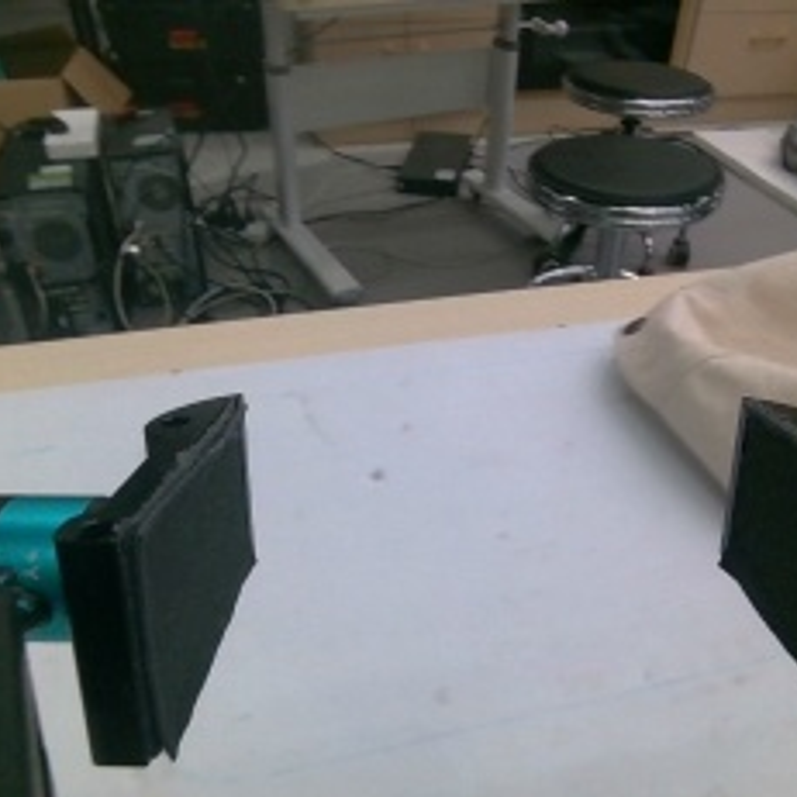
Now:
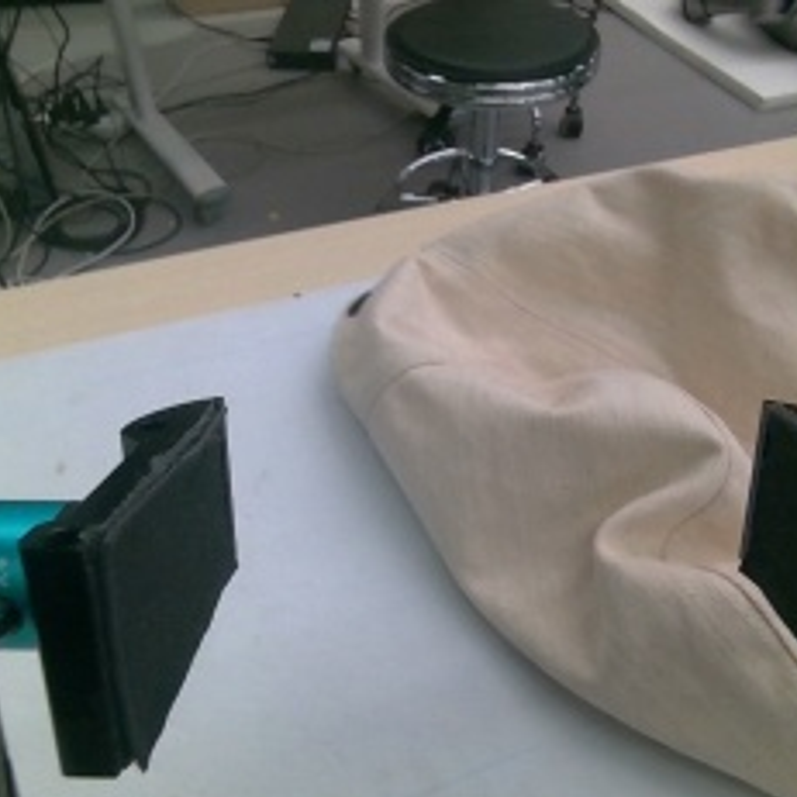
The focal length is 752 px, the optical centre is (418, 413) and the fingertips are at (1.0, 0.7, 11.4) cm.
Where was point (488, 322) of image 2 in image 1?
[739, 346]
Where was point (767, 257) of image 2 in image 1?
out of view
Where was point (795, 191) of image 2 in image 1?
out of view
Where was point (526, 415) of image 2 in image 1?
out of view
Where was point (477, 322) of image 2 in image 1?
[730, 345]
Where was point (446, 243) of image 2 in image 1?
[707, 283]
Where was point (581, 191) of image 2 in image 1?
out of view
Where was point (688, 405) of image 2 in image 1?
out of view
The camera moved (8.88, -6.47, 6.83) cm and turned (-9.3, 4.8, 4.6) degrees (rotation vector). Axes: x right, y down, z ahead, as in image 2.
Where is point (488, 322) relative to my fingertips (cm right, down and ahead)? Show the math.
In image 1: (739, 346)
Lens distortion: small
Without the rotation = (739, 346) rotated by (9.3, -4.8, -4.6) degrees = (664, 201)
Shift in x = 664 − 488 = 176 px
Pixels from centre = 664 − 418 = 246 px
Depth = (focal length × move right − pixels from centre × move ahead) ÷ shift = (752 × 8.88 − 246 × 6.83) ÷ 176 = (6677.76 − 1680.18) ÷ 176 = 4997.58 ÷ 176 = 28.4 cm
Right of the camera = (x − centre x) × depth ÷ focal length = (488 − 418) × 28.4 ÷ 752 = 2.6 cm
Down from the camera = (y − centre y) × depth ÷ focal length = (322 − 413) × 28.4 ÷ 752 = -3.4 cm
From the fingertips = (right, down, depth) − fingertips = (2.6, -3.4, 28.4) − (1.0, 0.7, 11.4) = (1.6, -4.1, 17.0) cm
Between the fingers? no
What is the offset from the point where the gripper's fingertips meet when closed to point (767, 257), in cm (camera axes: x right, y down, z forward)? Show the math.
In image 1: out of view, so can't triangulate
Depth by eye ≈ 24.6 cm
Right of the camera = (x − centre x) × depth ÷ focal length = (767 − 418) × 24.6 ÷ 752 = 11.4 cm
Down from the camera = (y − centre y) × depth ÷ focal length = (257 − 413) × 24.6 ÷ 752 = -5.1 cm
From the fingertips = (right, down, depth) − fingertips = (11.4, -5.1, 24.6) − (1.0, 0.7, 11.4) = (10.4, -5.8, 13.2) cm
Between the fingers? no
